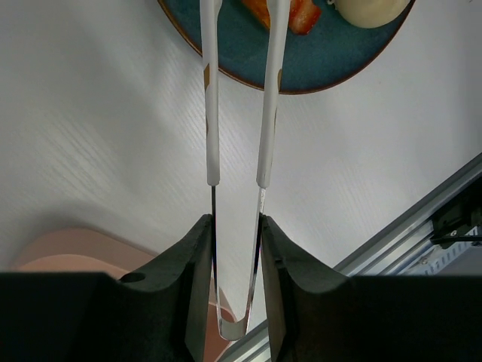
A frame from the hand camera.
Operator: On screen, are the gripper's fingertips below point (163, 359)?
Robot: no
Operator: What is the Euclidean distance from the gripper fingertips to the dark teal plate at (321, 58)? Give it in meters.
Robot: about 0.150 m
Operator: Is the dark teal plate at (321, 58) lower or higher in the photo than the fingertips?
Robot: higher
